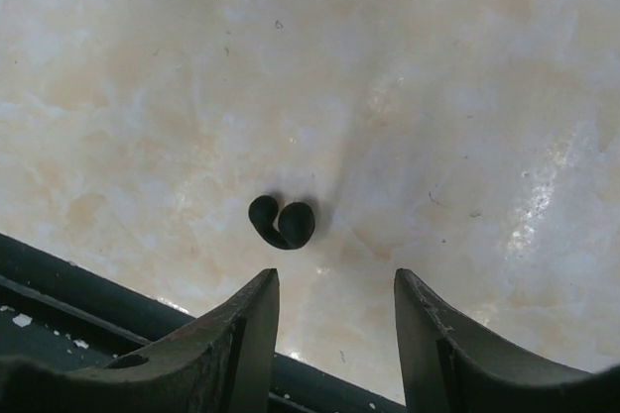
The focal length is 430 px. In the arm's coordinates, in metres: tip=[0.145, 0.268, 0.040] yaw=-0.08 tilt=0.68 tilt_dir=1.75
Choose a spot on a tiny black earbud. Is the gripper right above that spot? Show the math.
Tiny black earbud: at (297, 220)
Where the gripper would land: (352, 252)
Offset right in the image ≈ -0.020 m
Offset up in the image ≈ 0.014 m
Image right, in the arm's axes = (cos(yaw), sin(yaw)) = (cos(-0.08), sin(-0.08)) = (0.997, -0.080)
Image up, in the arm's axes = (-sin(yaw), cos(yaw)) = (0.080, 0.997)
Move = offset right × image right + offset up × image up = -0.020 × (0.997, -0.080) + 0.014 × (0.080, 0.997) = (-0.019, 0.016) m
Goal = tip + move = (0.145, 0.268) + (-0.019, 0.016) = (0.126, 0.284) m
Length of the move = √((-0.019)² + 0.016²) = 0.025 m
Lined up (within 0.02 m)? 0.025 ≥ 0.02, so no
